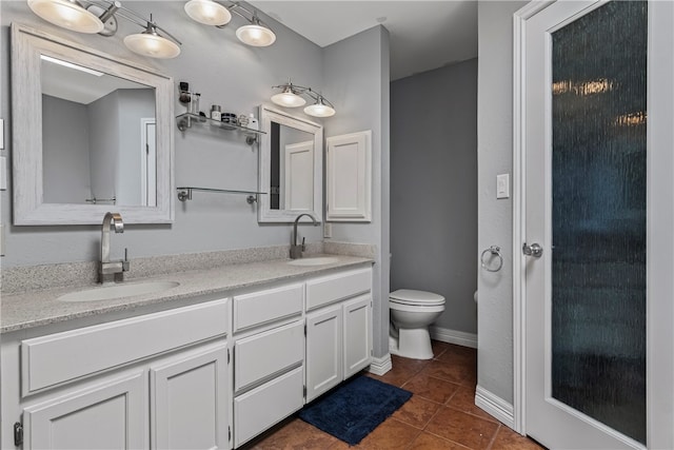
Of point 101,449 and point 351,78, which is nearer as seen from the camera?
point 101,449

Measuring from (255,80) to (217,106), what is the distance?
0.42 metres

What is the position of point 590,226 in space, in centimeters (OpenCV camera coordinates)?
(109, 0, 143)

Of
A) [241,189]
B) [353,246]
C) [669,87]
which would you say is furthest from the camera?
[353,246]

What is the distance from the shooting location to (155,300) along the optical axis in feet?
3.85

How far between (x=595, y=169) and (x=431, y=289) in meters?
1.94

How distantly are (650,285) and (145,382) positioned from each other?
184 cm

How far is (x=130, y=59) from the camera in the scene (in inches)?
63.1

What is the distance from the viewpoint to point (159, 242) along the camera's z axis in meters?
1.71

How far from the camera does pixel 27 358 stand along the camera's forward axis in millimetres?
923

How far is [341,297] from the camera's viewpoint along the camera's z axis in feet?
6.75

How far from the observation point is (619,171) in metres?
1.32

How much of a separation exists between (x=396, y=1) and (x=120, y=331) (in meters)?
2.36

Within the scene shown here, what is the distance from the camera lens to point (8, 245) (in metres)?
1.28

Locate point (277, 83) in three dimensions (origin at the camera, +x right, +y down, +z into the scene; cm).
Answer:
(-42, -101, 237)

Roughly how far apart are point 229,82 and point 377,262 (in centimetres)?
154

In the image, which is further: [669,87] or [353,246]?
[353,246]

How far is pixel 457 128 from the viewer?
297 centimetres

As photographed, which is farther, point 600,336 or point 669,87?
point 600,336

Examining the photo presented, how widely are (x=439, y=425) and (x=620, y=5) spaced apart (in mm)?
2070

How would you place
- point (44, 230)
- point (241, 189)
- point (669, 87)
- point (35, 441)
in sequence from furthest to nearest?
1. point (241, 189)
2. point (44, 230)
3. point (669, 87)
4. point (35, 441)

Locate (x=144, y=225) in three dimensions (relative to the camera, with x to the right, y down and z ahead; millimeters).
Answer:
(-960, 0, 1657)

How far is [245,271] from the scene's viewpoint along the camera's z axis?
1792 millimetres
